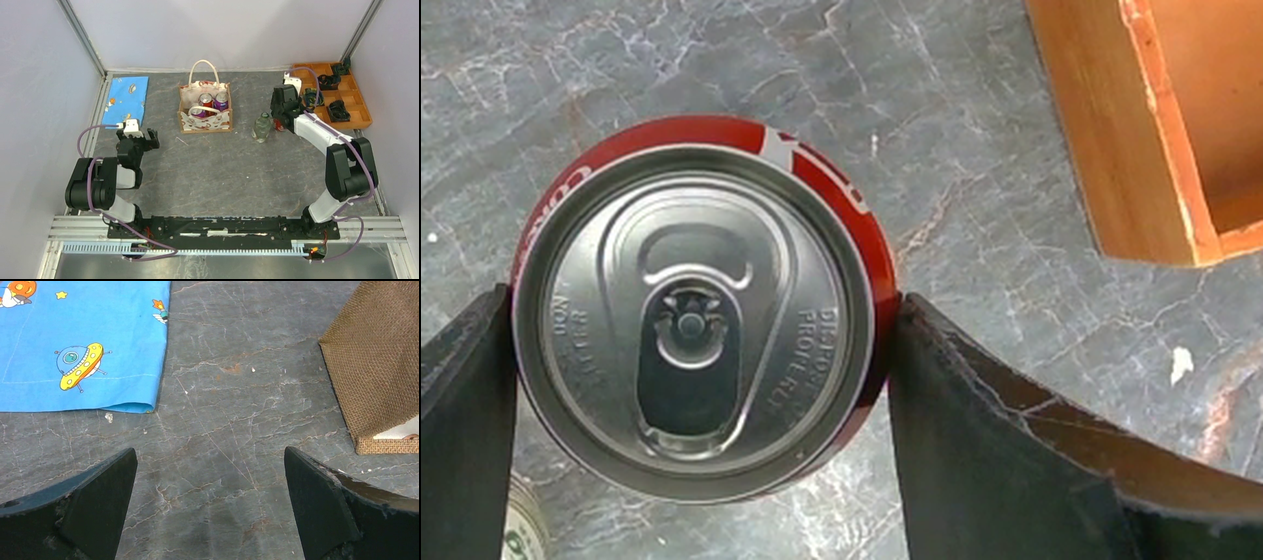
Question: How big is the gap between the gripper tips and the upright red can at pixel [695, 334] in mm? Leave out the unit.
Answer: 17

